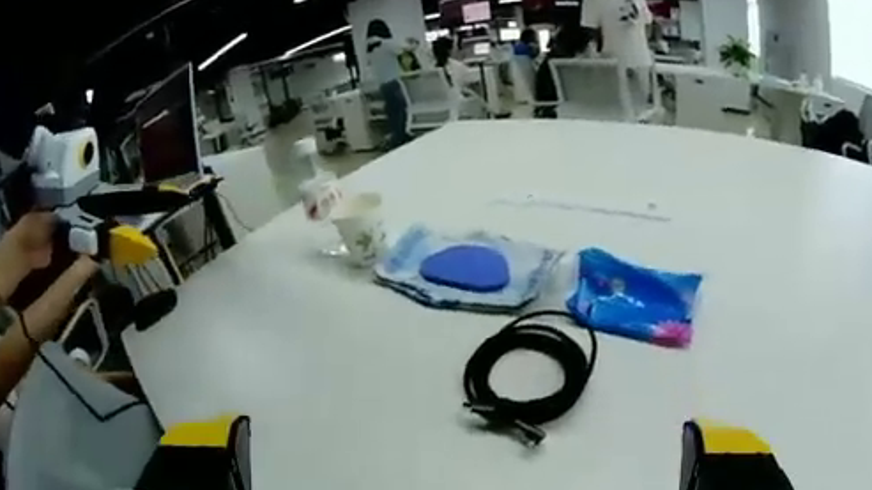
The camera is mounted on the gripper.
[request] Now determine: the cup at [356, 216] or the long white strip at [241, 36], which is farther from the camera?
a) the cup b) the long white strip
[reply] b
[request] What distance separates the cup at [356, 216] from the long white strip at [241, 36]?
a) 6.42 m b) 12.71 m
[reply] a
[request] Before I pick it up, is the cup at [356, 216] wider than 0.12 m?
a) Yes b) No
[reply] b
